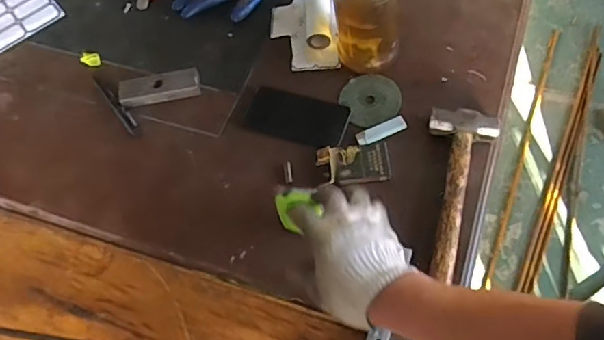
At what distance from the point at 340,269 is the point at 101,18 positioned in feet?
2.267

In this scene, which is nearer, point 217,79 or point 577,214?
point 217,79

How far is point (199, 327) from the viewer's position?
0.687 metres

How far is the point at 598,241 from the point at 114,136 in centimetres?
127.3

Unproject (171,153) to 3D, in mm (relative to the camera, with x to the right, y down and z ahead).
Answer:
(-197, -26, 814)

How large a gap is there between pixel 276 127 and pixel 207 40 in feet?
0.727

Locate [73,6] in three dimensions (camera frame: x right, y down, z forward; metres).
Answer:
(-0.413, -0.298, 0.976)

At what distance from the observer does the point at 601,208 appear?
1.446m

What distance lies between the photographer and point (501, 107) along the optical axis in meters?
0.776

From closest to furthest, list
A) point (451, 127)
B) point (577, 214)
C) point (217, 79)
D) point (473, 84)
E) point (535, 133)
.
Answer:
point (451, 127)
point (473, 84)
point (217, 79)
point (577, 214)
point (535, 133)

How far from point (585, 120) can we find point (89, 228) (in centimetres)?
143.7

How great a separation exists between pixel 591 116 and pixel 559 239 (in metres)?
0.434

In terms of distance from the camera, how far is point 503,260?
4.644 feet

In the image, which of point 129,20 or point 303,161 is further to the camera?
point 129,20

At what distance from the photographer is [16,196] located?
80.8cm

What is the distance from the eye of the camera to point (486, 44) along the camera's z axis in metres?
0.827

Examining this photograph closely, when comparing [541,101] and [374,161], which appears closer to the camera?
[374,161]

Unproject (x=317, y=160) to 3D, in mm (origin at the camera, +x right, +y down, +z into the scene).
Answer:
(23, -14, 756)

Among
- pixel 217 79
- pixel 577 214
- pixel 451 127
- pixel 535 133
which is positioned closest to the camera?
pixel 451 127

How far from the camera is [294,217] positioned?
610 mm

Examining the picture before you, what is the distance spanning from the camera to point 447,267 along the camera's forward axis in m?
0.659

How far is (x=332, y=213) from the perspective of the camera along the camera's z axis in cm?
58.1

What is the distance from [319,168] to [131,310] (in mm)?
309
